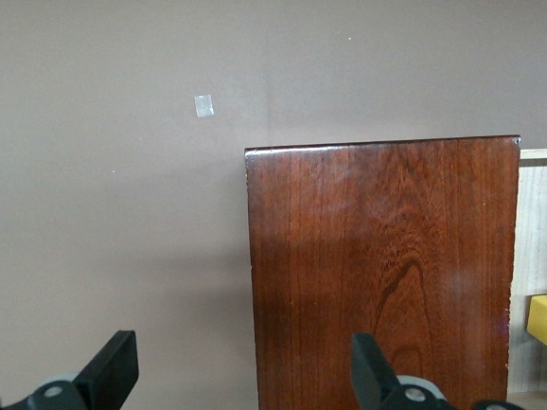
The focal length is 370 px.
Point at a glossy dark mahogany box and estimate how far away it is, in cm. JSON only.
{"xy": [381, 276], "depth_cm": 35.5}
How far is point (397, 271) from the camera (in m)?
0.355
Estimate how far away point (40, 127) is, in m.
0.538
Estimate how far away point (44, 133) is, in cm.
53.9
